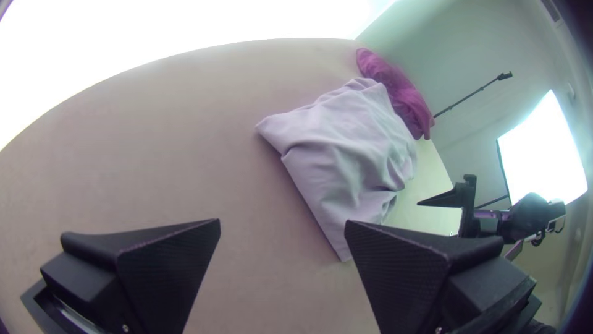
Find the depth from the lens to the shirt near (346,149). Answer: Around 0.233 metres
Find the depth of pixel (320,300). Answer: Around 0.221 metres
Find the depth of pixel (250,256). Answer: Around 0.205 metres
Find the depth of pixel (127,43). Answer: Around 0.211 metres
